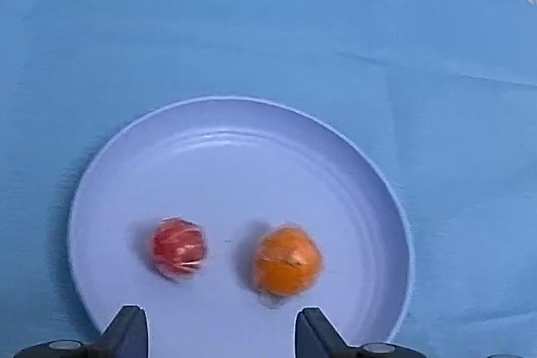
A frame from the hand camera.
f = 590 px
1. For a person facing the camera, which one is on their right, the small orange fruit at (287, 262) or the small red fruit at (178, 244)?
the small red fruit
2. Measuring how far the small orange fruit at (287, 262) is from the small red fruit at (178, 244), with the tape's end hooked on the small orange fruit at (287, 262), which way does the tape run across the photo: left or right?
left
